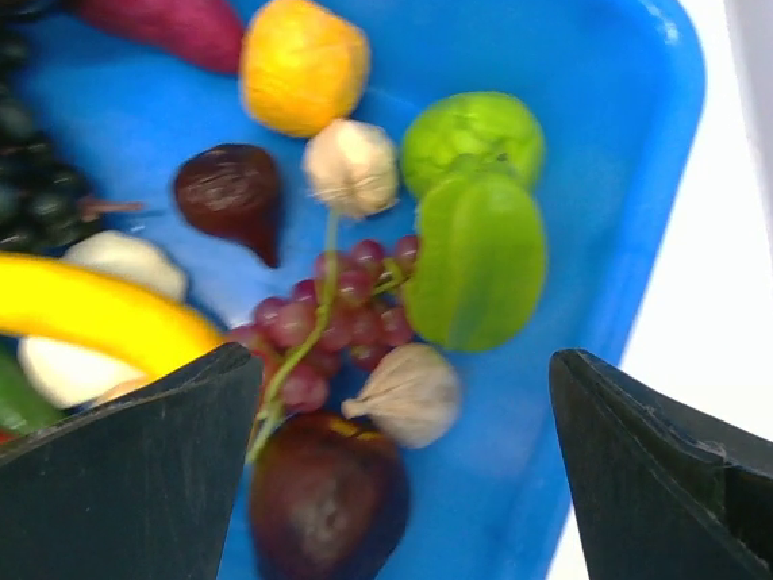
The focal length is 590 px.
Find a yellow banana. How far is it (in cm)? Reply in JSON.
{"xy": [8, 294], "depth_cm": 20.3}
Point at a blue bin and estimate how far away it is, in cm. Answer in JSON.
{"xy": [569, 34], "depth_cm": 23.5}
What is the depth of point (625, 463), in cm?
9.9
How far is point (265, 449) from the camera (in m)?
0.249
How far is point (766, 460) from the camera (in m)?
0.075
